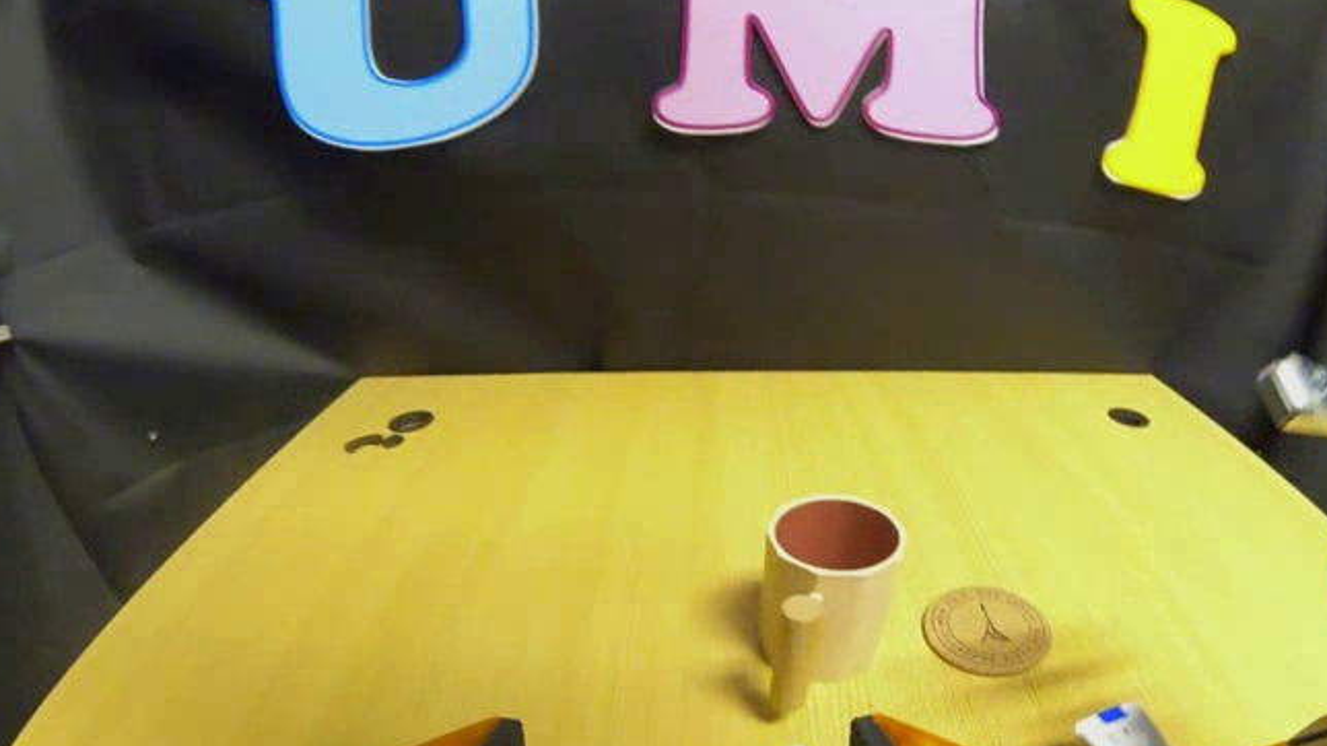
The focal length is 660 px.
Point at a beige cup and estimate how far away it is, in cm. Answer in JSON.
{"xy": [833, 538], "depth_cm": 39.5}
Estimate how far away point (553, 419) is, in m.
0.688
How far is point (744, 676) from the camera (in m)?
0.371
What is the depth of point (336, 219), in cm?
62.4
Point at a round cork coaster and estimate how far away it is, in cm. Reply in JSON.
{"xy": [981, 625], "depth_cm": 39.4}
